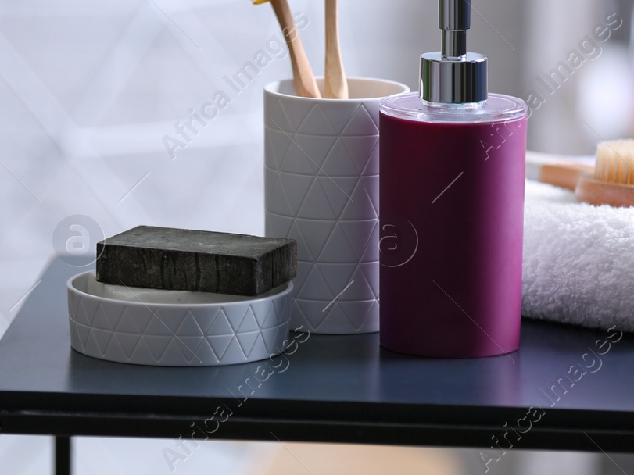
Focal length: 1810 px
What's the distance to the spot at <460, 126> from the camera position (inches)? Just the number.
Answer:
32.7
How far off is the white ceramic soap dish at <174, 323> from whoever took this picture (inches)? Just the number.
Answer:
32.3
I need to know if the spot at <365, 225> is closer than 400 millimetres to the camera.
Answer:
no
